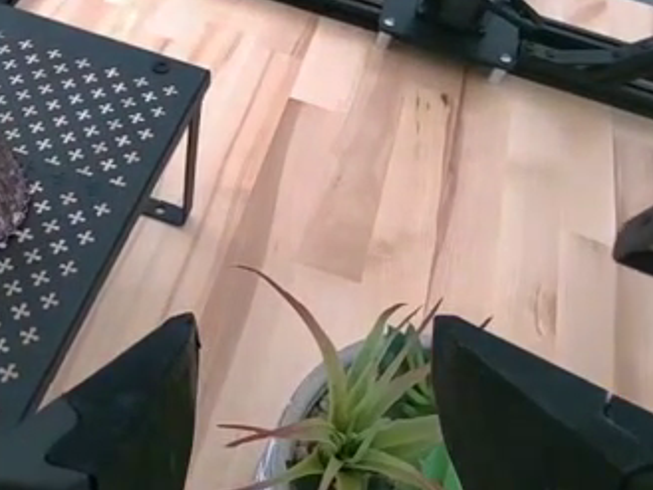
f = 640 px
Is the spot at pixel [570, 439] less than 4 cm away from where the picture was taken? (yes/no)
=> no
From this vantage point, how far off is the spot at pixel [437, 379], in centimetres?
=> Roughly 10.5 cm from the viewpoint.
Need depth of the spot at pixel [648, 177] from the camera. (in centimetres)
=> 57.0 cm from the camera.
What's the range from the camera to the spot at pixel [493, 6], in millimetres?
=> I'd estimate 597 mm.
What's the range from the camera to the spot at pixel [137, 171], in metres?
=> Close to 0.288 m.
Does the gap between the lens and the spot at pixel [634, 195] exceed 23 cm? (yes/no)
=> yes
